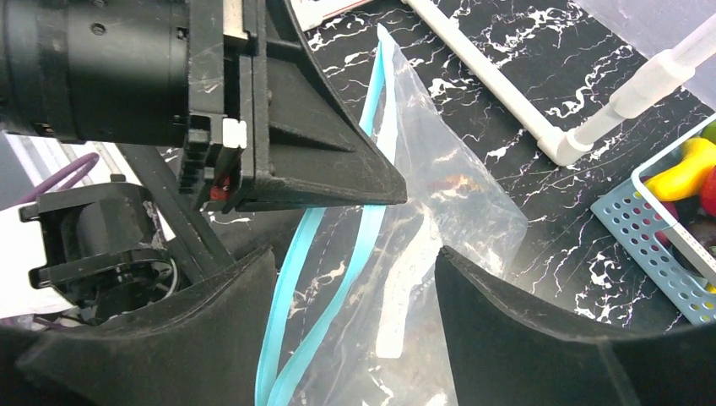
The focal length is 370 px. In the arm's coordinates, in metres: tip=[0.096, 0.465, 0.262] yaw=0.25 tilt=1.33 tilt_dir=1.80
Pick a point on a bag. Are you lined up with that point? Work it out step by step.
Bag: pixel (354, 338)
Going straight down, the gripper lands at: (331, 331)
Gap right in the picture ≈ 0.022 m
Gap up in the picture ≈ -0.006 m
Picture right, in the arm's axes = (cos(yaw), sin(yaw)) = (cos(0.25), sin(0.25)) = (0.969, 0.247)
Picture up, in the arm's axes = (-sin(yaw), cos(yaw)) = (-0.247, 0.969)
Move = gap right × picture right + gap up × picture up = 0.022 × (0.969, 0.247) + (-0.006) × (-0.247, 0.969) = (0.023, 0.000) m
New position = tip + move = (0.096, 0.465) + (0.023, 0.000) = (0.119, 0.465) m
Length of the move = √(0.023² + 0.000²) = 0.023 m
Lined up (within 0.02 m)? 0.023 ≥ 0.02, so no
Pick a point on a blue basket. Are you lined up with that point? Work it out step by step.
Blue basket: pixel (630, 211)
Going straight down, the gripper lands at: (331, 331)
Gap right in the picture ≈ 0.332 m
Gap up in the picture ≈ 0.124 m
Picture right, in the arm's axes = (cos(yaw), sin(yaw)) = (cos(0.25), sin(0.25)) = (0.969, 0.247)
Picture up, in the arm's axes = (-sin(yaw), cos(yaw)) = (-0.247, 0.969)
Move = gap right × picture right + gap up × picture up = 0.332 × (0.969, 0.247) + 0.124 × (-0.247, 0.969) = (0.291, 0.202) m
New position = tip + move = (0.096, 0.465) + (0.291, 0.202) = (0.387, 0.667) m
Length of the move = √(0.291² + 0.202²) = 0.354 m
Lined up (within 0.02 m)? 0.354 ≥ 0.02, so no
